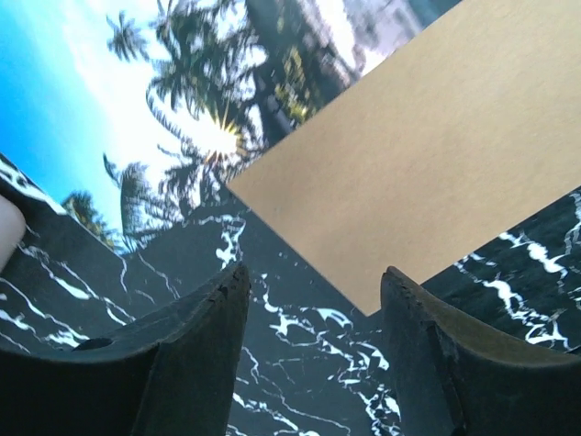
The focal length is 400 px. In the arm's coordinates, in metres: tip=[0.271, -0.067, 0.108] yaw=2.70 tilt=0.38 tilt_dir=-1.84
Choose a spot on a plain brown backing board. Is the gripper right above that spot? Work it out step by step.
Plain brown backing board: pixel (536, 86)
Where the gripper would land: (325, 178)
Offset right in the image ~ 0.104 m
Offset up in the image ~ 0.053 m
Image right, in the arm's axes = (cos(yaw), sin(yaw)) = (cos(2.70), sin(2.70)) = (-0.904, 0.427)
Image up, in the arm's axes = (-sin(yaw), cos(yaw)) = (-0.427, -0.904)
Move = offset right * image right + offset up * image up = 0.104 * (-0.904, 0.427) + 0.053 * (-0.427, -0.904) = (-0.117, -0.004) m
Goal = tip + move = (0.271, -0.067) + (-0.117, -0.004) = (0.154, -0.071) m
Distance to move = sqrt((-0.117)**2 + (-0.004)**2) = 0.117 m
Lined up (within 0.02 m)? 0.117 >= 0.02, so no
